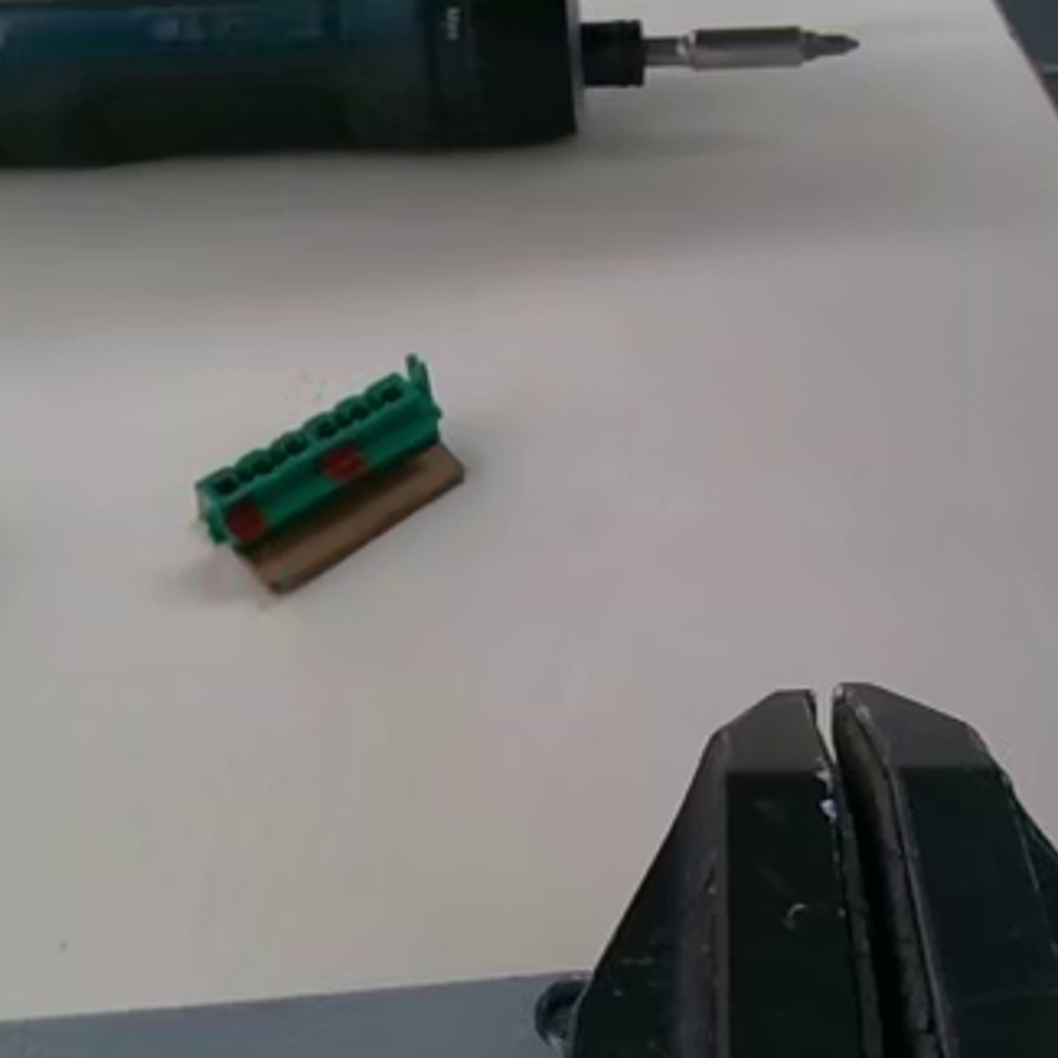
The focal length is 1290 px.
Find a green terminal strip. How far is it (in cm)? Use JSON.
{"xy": [377, 426], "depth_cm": 22.9}
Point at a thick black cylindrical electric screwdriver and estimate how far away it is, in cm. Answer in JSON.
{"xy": [406, 60], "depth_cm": 28.3}
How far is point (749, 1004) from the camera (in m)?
0.061
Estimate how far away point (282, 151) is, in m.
0.316
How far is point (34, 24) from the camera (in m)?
0.285
